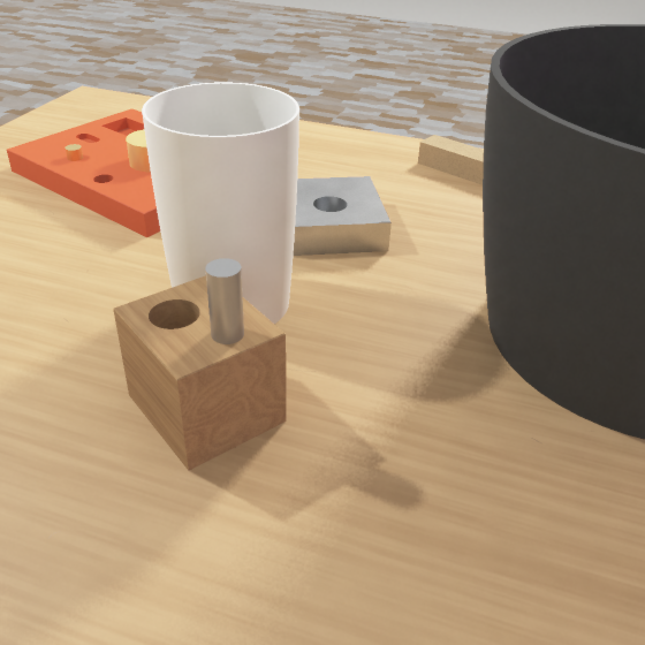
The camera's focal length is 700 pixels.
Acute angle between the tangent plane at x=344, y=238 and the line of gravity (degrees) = 0
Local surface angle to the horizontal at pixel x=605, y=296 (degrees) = 80
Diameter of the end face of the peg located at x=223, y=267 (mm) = 14
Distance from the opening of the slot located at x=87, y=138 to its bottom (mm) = 5
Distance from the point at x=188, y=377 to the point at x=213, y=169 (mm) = 104
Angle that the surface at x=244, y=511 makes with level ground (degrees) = 0
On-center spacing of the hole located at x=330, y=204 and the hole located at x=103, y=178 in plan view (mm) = 169
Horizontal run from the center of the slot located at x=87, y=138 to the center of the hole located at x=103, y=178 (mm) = 81
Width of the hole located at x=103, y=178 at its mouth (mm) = 14
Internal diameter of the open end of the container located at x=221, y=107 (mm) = 75
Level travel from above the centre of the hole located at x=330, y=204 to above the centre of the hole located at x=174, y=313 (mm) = 190
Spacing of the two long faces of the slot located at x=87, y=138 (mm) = 12
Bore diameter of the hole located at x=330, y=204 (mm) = 23
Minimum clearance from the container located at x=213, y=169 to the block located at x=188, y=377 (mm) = 14
